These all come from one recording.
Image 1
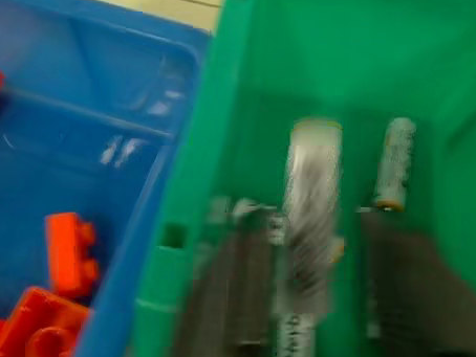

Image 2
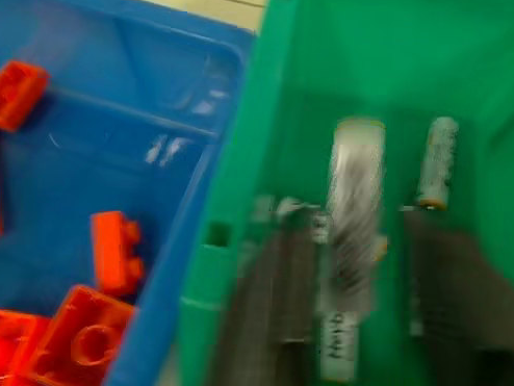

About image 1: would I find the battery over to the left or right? right
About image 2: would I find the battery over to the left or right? right
